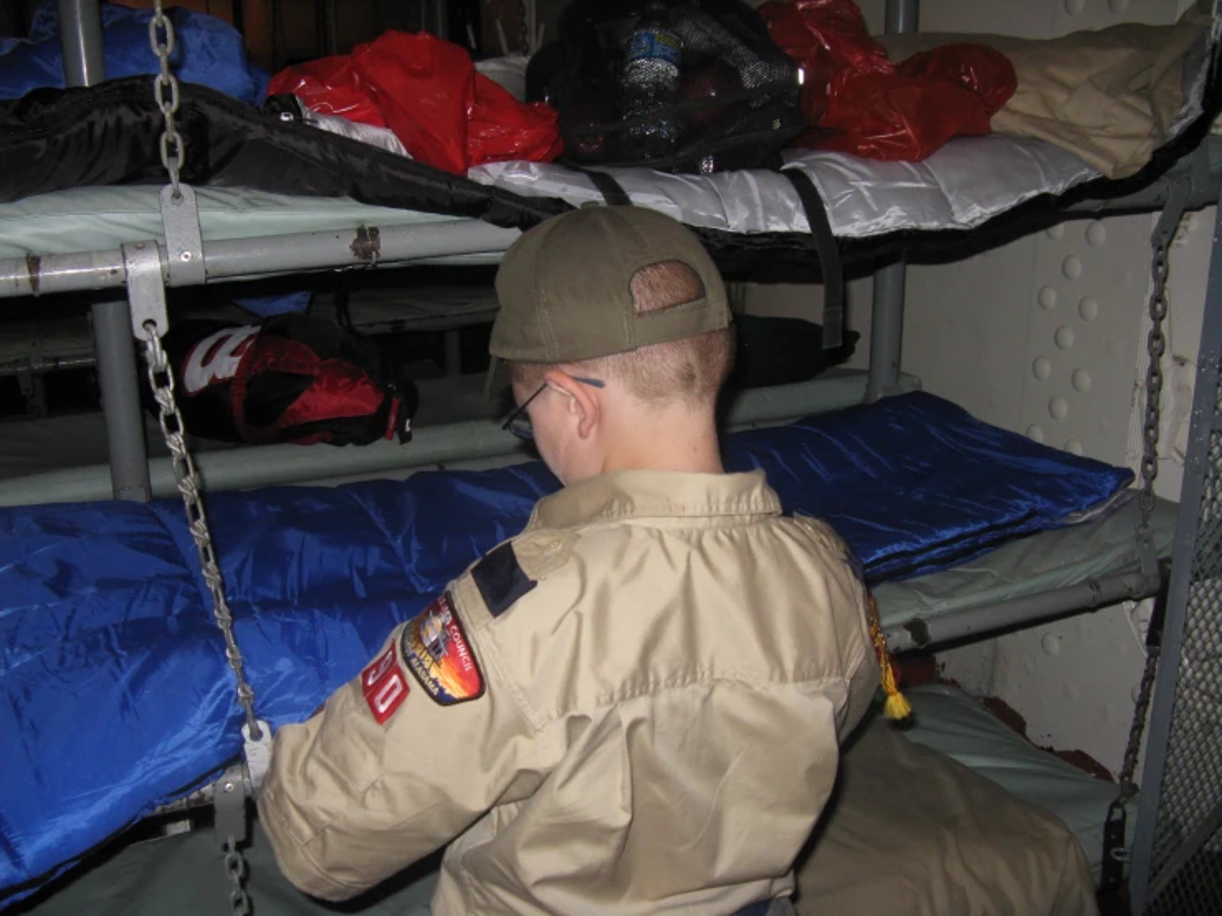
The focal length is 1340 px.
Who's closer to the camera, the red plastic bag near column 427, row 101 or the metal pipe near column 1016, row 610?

The red plastic bag.

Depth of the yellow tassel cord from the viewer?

About 1.36 metres.

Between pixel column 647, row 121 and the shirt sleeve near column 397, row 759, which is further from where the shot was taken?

Pixel column 647, row 121.

